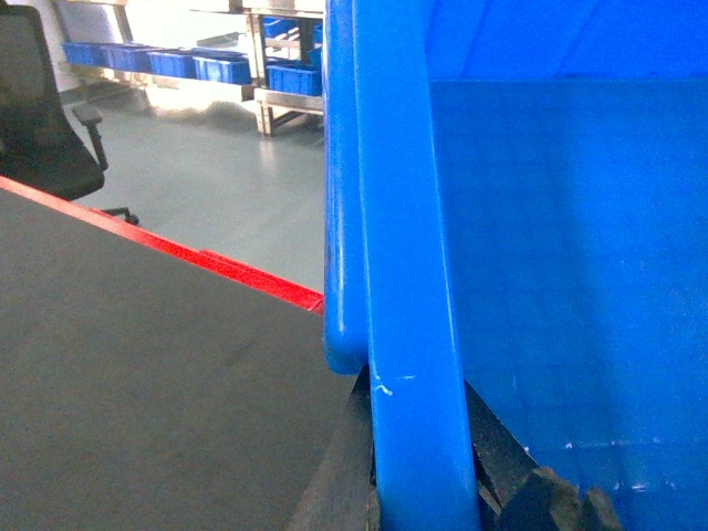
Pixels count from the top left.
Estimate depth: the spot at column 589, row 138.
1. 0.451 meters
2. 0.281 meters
2
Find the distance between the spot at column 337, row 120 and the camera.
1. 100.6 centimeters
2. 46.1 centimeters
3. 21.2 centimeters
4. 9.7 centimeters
4
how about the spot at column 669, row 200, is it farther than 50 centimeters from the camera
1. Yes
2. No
2
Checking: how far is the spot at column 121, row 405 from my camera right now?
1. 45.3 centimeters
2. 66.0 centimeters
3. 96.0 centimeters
1
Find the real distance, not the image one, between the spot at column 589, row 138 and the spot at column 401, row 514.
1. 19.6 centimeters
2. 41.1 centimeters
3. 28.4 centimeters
3
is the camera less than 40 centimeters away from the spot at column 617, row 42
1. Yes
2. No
1
